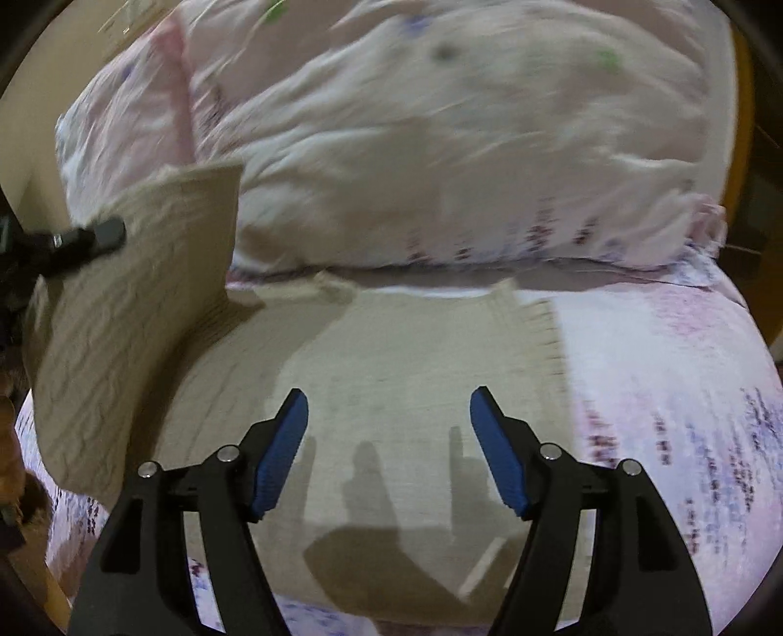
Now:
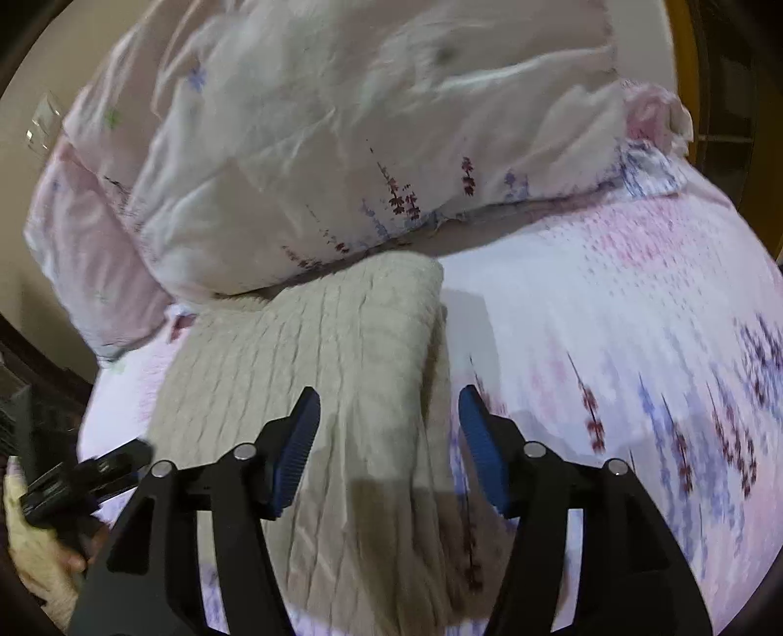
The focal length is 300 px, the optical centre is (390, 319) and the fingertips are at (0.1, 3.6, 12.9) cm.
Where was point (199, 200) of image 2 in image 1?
[352, 142]
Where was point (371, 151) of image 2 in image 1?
[547, 180]
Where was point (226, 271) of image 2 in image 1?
[331, 233]
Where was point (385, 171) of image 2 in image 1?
[545, 201]
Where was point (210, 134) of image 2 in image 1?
[407, 84]
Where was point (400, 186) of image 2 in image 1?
[550, 218]
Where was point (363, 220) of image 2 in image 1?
[500, 235]
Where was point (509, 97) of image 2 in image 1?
[643, 182]
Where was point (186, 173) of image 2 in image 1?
[353, 107]
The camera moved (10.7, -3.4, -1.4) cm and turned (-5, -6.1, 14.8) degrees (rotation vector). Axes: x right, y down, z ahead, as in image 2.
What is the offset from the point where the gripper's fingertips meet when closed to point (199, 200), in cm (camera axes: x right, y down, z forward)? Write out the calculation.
Same point in image 1: (352, 142)
Lens distortion: too large to triangulate
Depth ≈ 18.3 cm
Right of the camera ≈ -14.7 cm
Down from the camera ≈ -9.2 cm
Offset = (right, down, depth) - fingertips = (-14.7, -9.2, 18.3) - (0.1, 3.6, 12.9) = (-14.8, -12.8, 5.4) cm
Between the fingers? no
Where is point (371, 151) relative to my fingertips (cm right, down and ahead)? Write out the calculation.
Same point in image 1: (547, 180)
Lens distortion: too large to triangulate
Depth ≈ 16.5 cm
Right of the camera ≈ -1.2 cm
Down from the camera ≈ -10.4 cm
Offset = (right, down, depth) - fingertips = (-1.2, -10.4, 16.5) - (0.1, 3.6, 12.9) = (-1.3, -14.0, 3.6) cm
Between the fingers? no
